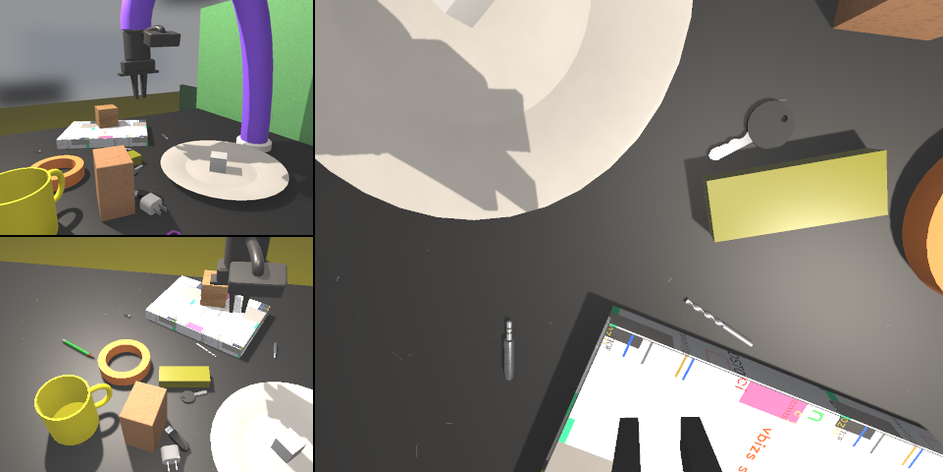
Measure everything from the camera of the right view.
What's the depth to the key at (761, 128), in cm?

~24.7 cm

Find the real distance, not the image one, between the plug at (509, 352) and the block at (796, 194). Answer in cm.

~21.3 cm

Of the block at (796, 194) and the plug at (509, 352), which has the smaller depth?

The block

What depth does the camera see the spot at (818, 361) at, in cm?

~28.8 cm

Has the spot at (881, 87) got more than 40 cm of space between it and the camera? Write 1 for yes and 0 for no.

0

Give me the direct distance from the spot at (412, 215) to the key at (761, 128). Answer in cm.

~22.7 cm

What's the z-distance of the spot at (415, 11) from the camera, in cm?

~23.7 cm

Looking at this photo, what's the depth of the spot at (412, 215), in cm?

~27.3 cm

